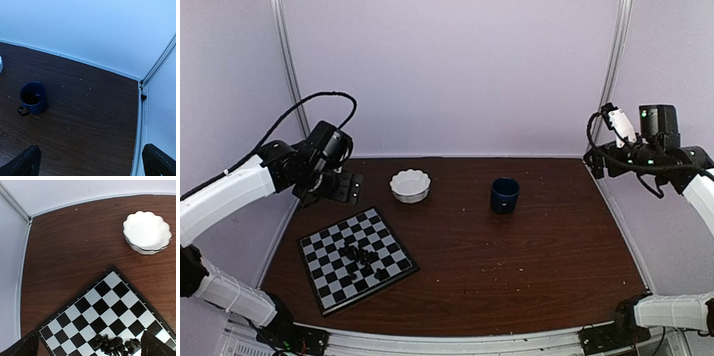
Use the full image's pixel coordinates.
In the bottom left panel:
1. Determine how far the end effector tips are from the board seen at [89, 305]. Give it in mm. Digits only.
209
